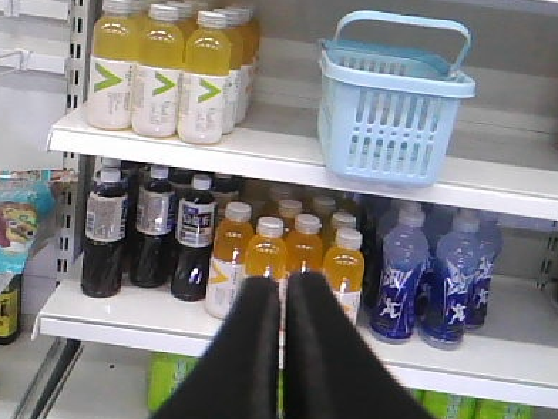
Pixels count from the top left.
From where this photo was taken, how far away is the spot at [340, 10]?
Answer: I'd estimate 123.0 cm.
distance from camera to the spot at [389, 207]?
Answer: I'd estimate 116.7 cm.
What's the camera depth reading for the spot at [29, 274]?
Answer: About 141.9 cm.
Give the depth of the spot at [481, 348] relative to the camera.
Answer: About 116.7 cm from the camera.
